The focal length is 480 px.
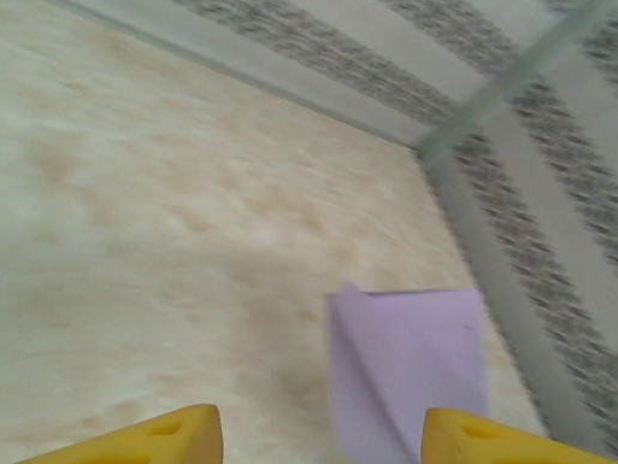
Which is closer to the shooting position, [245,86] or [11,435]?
[11,435]

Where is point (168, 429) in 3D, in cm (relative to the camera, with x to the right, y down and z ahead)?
(-2.4, 3.4, 7.9)

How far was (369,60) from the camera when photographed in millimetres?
747

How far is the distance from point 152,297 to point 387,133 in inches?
24.36

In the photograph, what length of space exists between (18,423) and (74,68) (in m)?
0.335

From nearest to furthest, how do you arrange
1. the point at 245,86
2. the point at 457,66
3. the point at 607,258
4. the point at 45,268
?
the point at 45,268
the point at 245,86
the point at 607,258
the point at 457,66

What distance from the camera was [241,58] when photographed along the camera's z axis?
66.2 centimetres

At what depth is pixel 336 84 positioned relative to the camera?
2.517 feet

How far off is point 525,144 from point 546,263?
213mm

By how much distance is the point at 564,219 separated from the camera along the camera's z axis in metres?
0.751

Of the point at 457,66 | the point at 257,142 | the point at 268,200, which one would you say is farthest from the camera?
the point at 457,66

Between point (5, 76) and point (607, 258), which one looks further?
point (607, 258)

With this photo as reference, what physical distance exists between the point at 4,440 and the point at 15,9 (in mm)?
394

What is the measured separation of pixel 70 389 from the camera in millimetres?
301

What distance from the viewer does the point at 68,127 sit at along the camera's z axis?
42.0 centimetres

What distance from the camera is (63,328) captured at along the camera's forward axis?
0.321 m

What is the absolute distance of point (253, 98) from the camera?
0.642 meters

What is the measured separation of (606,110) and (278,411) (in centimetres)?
68.6

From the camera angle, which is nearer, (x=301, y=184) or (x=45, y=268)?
(x=45, y=268)

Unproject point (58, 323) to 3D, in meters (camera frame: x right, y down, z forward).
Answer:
(-0.170, 0.062, 0.321)

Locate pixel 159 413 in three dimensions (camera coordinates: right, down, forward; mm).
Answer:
(-105, 128, 329)

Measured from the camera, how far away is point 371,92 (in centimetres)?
80.4

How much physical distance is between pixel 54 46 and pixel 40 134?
0.119 m
